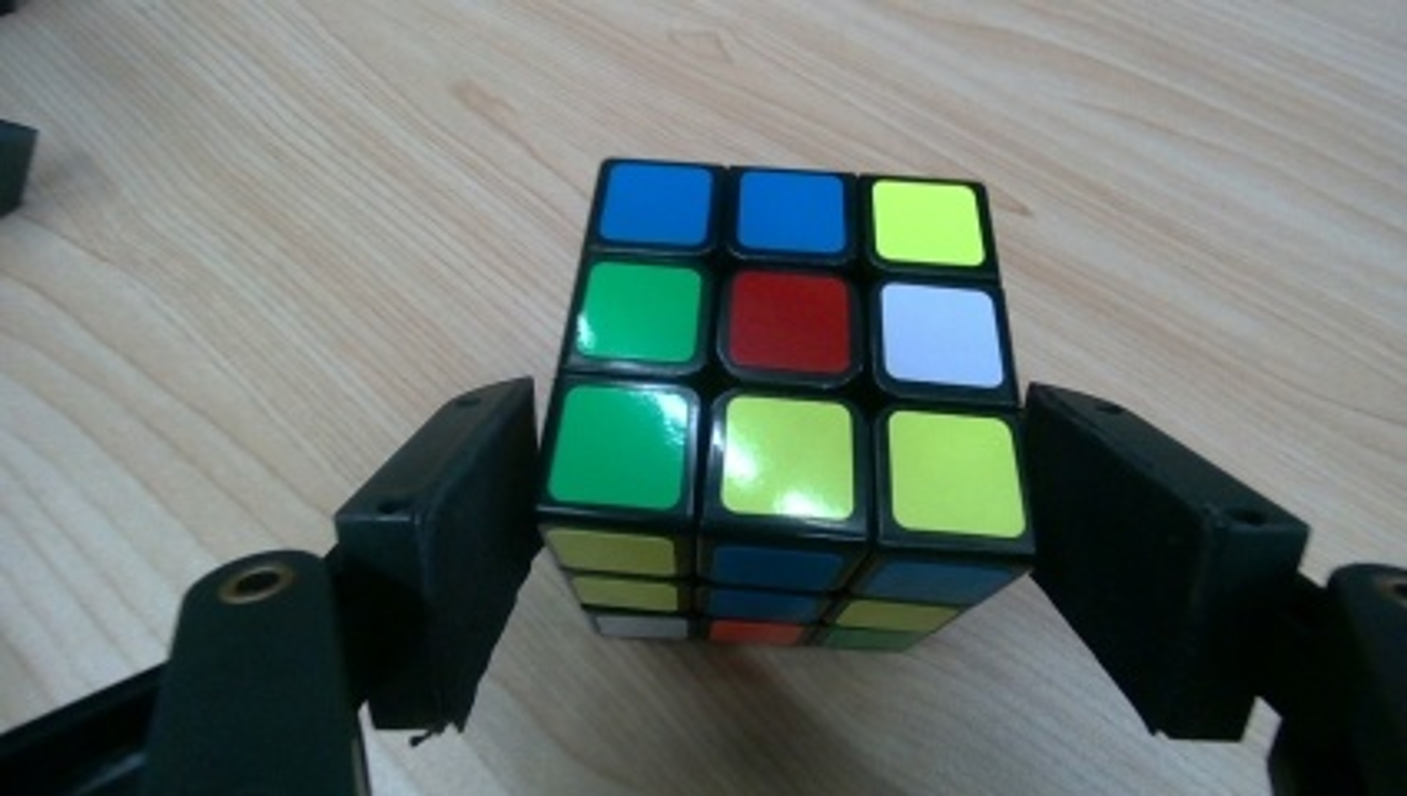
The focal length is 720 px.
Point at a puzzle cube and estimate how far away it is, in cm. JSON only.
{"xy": [784, 492], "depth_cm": 7.1}
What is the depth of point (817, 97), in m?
0.194
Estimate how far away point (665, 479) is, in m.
0.071
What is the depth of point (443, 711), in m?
0.071
